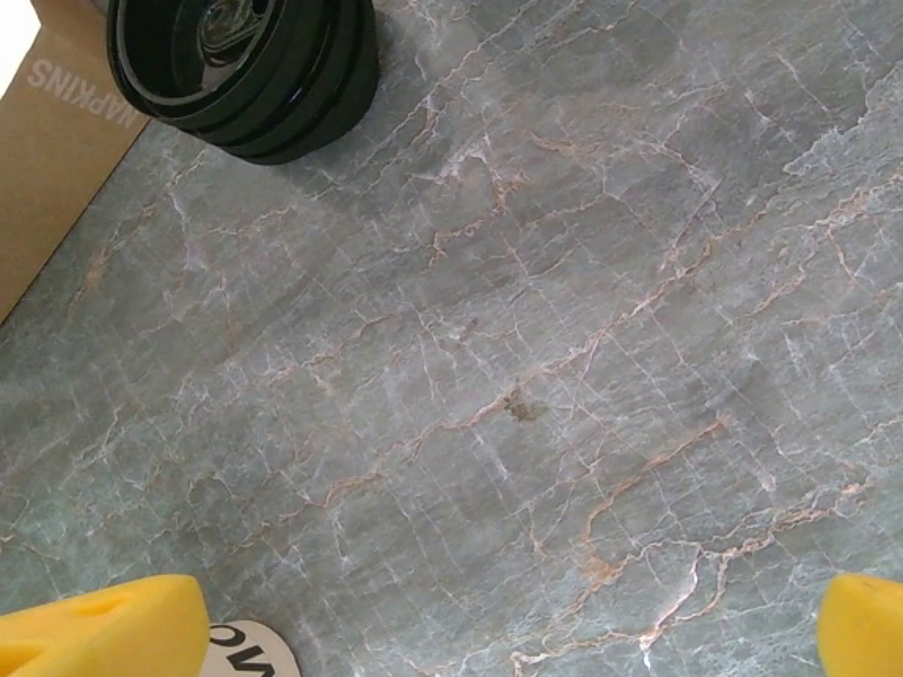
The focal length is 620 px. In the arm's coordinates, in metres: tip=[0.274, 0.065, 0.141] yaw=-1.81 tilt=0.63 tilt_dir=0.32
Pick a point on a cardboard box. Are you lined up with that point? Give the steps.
Cardboard box: pixel (68, 126)
Going straight down, the gripper lands at: (644, 497)
Error right in the picture ~ -0.248 m
Error up in the picture ~ 0.160 m
Picture right, in the arm's axes = (cos(yaw), sin(yaw)) = (cos(-1.81), sin(-1.81)) = (-0.237, -0.972)
Picture up, in the arm's axes = (-sin(yaw), cos(yaw)) = (0.972, -0.237)
Move = error right * picture right + error up * picture up = -0.248 * (-0.237, -0.972) + 0.160 * (0.972, -0.237) = (0.214, 0.203) m
Goal = tip + move = (0.274, 0.065) + (0.214, 0.203) = (0.488, 0.268) m
Distance to move = sqrt(0.214**2 + 0.203**2) = 0.295 m
Lined up (within 0.02 m)? 0.295 >= 0.02, so no
